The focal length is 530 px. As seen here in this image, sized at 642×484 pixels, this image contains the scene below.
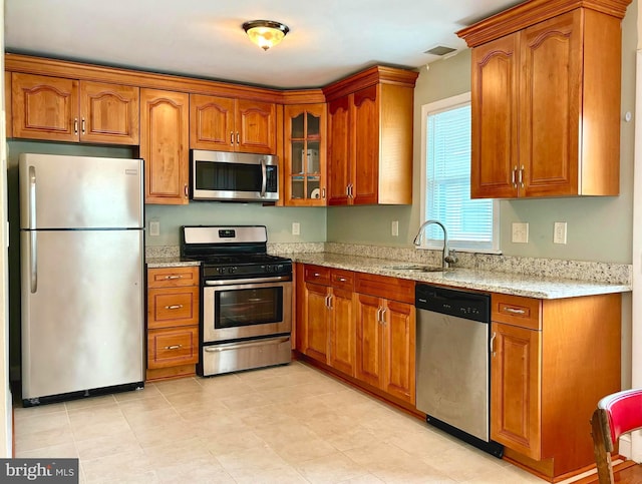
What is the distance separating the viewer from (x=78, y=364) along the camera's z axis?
360cm

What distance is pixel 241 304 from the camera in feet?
14.0

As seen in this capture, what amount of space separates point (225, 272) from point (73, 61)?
1900 millimetres

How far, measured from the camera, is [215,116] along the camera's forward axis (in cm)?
445

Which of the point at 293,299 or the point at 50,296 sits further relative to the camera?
the point at 293,299

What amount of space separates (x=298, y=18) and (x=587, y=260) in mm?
2125

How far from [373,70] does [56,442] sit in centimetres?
322

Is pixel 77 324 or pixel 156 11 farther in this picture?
pixel 77 324

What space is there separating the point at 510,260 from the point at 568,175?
811 mm

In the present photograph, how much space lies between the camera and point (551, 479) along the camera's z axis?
8.27ft

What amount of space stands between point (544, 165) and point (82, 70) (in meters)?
3.23

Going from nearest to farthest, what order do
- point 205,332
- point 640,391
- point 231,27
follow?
1. point 640,391
2. point 231,27
3. point 205,332

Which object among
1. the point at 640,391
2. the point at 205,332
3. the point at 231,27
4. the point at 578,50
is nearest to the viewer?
the point at 640,391

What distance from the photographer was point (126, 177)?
372cm

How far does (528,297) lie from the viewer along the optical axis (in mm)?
2475

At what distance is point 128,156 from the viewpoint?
4.38 meters

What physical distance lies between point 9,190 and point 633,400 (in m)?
4.12

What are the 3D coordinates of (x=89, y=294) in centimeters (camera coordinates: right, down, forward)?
(-157, 35, 362)

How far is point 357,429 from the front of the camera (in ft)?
10.3

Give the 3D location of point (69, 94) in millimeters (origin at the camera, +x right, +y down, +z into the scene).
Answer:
(-1828, -1073, 3885)

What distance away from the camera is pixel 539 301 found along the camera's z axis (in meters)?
2.44

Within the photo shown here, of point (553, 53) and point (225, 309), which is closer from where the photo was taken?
point (553, 53)

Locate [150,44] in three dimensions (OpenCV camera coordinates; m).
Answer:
(-1.14, -1.33, 3.59)
